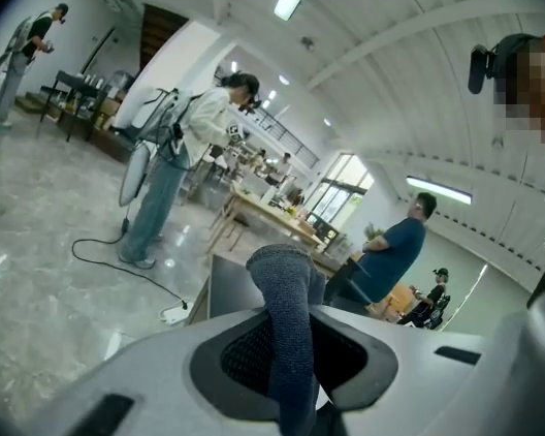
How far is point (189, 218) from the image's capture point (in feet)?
6.265

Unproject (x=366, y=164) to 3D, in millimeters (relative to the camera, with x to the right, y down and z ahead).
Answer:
(2096, -1228, 3073)

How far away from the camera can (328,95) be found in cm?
226.5

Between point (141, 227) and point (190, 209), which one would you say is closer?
point (141, 227)

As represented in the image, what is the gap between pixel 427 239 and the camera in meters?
2.749

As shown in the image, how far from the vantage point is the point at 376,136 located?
2.373m

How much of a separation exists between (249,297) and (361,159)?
144.60 inches

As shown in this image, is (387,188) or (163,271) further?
(387,188)

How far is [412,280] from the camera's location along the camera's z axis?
8.789 ft

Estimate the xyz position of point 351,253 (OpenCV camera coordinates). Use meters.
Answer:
(2.314, 1.035, 4.161)

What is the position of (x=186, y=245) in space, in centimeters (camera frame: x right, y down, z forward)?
(-85.2, 26.0, 142.8)

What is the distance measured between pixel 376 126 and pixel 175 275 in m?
3.385

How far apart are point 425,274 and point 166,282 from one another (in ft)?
15.069

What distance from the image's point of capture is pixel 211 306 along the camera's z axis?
228 millimetres

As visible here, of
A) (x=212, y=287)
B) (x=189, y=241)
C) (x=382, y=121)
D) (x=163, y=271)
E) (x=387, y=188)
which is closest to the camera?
(x=212, y=287)

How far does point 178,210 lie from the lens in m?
1.901

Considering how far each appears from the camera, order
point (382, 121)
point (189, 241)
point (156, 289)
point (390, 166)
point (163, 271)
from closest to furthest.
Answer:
point (156, 289) < point (163, 271) < point (189, 241) < point (382, 121) < point (390, 166)

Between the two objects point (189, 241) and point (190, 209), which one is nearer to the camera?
point (189, 241)

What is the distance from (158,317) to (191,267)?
0.552 m

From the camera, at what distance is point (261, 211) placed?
157.9cm

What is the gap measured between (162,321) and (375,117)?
342.8 centimetres

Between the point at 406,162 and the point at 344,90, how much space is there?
1586 mm

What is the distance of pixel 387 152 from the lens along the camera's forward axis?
248.9 centimetres
